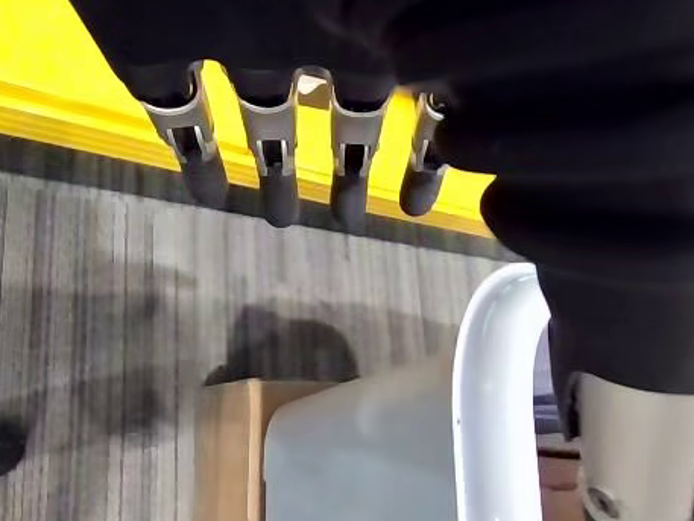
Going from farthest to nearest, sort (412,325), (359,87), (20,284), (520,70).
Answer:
1. (412,325)
2. (20,284)
3. (359,87)
4. (520,70)

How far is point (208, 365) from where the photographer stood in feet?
1.890

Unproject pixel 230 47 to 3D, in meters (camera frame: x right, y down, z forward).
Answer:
(-0.021, -0.038, 0.086)

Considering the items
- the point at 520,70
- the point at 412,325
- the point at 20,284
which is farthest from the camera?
the point at 412,325

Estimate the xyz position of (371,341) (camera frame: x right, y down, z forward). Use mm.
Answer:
(38, 124, 696)

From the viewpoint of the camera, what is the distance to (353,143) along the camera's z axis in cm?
15.4

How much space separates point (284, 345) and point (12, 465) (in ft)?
0.994

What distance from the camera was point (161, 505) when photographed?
1.696 ft

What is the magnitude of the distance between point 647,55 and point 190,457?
0.592m

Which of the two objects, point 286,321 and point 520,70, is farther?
point 286,321

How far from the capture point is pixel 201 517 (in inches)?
20.81

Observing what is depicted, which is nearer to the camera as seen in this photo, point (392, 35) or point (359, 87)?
point (392, 35)

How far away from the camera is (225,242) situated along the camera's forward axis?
0.626m

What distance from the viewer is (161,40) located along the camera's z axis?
0.089 metres

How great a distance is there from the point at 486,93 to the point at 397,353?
675mm

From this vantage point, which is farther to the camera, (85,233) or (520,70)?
(85,233)

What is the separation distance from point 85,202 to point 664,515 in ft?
1.991

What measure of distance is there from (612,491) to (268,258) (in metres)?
0.582

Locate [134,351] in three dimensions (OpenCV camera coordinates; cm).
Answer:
(-24.3, 10.6, 54.4)

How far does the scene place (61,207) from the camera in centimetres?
54.7

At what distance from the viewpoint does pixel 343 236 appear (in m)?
0.720

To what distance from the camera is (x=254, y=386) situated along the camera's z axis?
1.696 ft

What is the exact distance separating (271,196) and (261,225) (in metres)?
0.493
